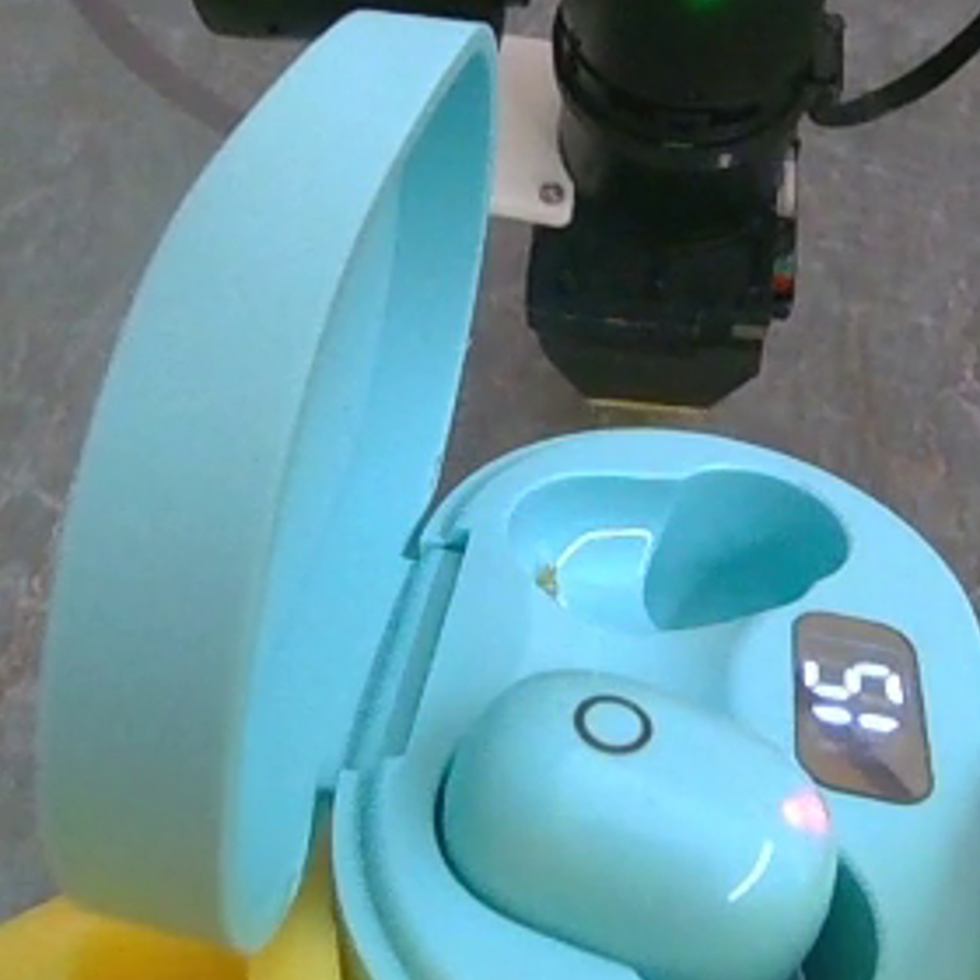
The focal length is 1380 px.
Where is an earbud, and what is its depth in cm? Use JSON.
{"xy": [614, 813], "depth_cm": 6.7}
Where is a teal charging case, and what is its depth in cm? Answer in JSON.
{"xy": [677, 582], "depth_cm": 10.7}
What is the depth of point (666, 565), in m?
0.11
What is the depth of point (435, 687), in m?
0.08
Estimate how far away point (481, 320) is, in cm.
45.1
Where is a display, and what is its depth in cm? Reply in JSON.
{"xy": [862, 740], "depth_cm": 8.2}
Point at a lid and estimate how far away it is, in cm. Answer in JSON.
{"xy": [264, 446], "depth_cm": 5.2}
